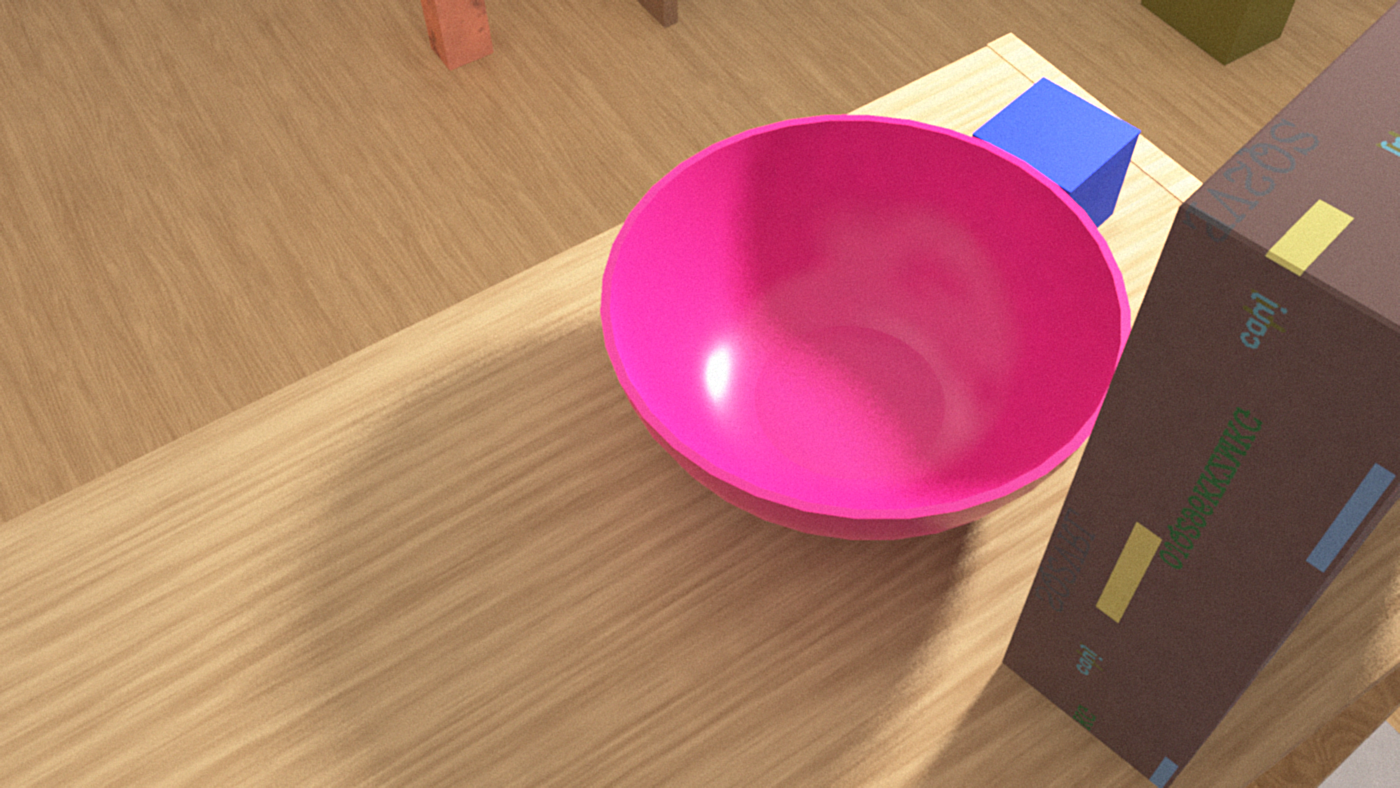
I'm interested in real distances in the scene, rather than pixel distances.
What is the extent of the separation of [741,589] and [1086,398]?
4.78 inches

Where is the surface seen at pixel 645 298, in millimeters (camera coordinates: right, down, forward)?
(-18, -32, 440)

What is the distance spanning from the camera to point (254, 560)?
425 millimetres

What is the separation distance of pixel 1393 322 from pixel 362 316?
6.860ft

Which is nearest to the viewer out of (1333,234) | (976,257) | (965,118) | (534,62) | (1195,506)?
(1333,234)

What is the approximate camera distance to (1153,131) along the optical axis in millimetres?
2433

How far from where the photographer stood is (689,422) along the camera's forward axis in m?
0.432

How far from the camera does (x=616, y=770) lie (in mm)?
382

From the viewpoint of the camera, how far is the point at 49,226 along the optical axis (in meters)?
2.333

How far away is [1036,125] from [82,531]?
35.5cm

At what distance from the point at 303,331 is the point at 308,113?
21.11 inches

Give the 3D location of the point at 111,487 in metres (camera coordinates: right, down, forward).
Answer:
(-0.196, 0.031, 0.442)

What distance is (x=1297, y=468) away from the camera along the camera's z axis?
26.1 centimetres

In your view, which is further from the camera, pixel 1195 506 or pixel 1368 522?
pixel 1195 506

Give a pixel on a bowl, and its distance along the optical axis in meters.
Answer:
(863, 324), 0.473 meters

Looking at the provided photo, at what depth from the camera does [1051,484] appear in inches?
17.21

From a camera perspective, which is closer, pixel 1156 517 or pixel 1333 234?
pixel 1333 234

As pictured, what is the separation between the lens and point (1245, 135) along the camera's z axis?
242.3cm
